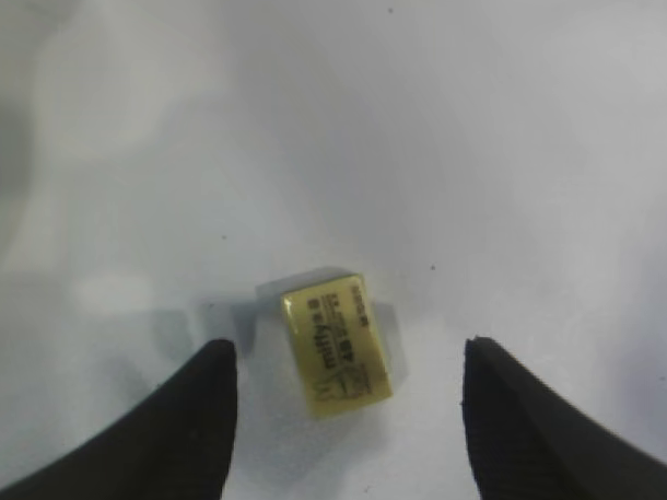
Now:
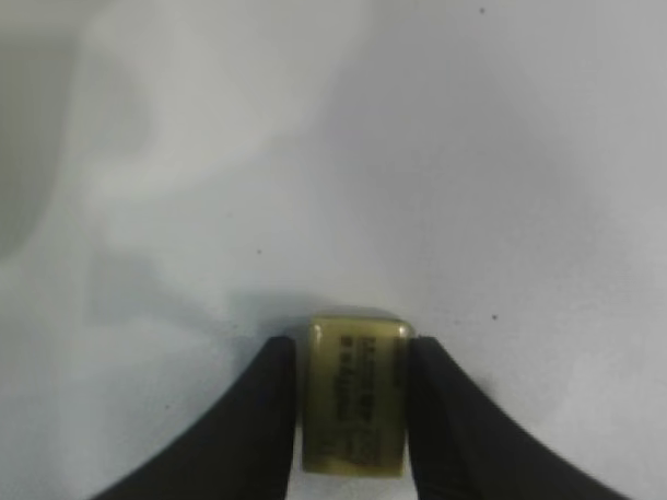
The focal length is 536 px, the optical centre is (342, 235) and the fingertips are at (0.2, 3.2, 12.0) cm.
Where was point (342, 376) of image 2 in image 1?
[319, 333]
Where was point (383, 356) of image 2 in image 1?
[346, 305]
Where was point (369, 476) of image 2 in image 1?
[366, 405]
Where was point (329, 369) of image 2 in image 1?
[306, 331]
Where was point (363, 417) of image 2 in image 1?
[347, 359]
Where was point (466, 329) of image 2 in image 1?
[410, 280]
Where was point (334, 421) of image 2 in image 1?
[324, 370]
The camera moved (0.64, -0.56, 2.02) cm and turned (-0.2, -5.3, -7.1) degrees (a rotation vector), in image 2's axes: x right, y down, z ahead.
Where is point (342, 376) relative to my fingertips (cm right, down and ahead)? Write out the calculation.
In image 1: (319, 333)
Lens distortion: small
Without the rotation = (319, 333) rotated by (0.2, 5.3, 7.1) degrees = (357, 330)
Parallax in y = 330 - 376 = -46 px
Pixels from centre = 330 - 235 = 95 px
Depth = (focal length * move down - pixels from centre * move ahead) / parallax = (536 * (-0.56) - 95 * 2.02) / (-46) = (-300.16 - 191.9) / (-46) = -492.06 / (-46) = 10.7 cm
Right of the camera = (x - centre x) * depth / focal length = (342 - 342) * 10.7 / 536 = 0.0 cm
Down from the camera = (y - centre y) * depth / focal length = (376 - 235) * 10.7 / 536 = 2.8 cm
From the fingertips = (right, down, depth) - fingertips = (0.0, 2.8, 10.7) - (0.2, 3.2, 12.0) = (-0.2, -0.4, -1.3) cm
If I closed now, would that point be between the fingertips? yes
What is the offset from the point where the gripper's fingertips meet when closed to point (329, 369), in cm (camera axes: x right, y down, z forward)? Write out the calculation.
In image 1: (306, 331)
Lens distortion: small
Without the rotation = (306, 331) rotated by (0.2, 5.3, 7.1) degrees = (344, 327)
Parallax in y = 327 - 369 = -42 px
Pixels from centre = 327 - 235 = 92 px
Depth = (focal length * move down - pixels from centre * move ahead) / parallax = (536 * (-0.56) - 92 * 2.02) / (-42) = (-300.16 - 185.84) / (-42) = -486 / (-42) = 11.6 cm
Right of the camera = (x - centre x) * depth / focal length = (329 - 342) * 11.6 / 536 = -0.3 cm
Down from the camera = (y - centre y) * depth / focal length = (369 - 235) * 11.6 / 536 = 2.9 cm
From the fingertips = (right, down, depth) - fingertips = (-0.3, 2.9, 11.6) - (0.2, 3.2, 12.0) = (-0.5, -0.3, -0.4) cm
If I closed now, would that point be between the fingertips? yes
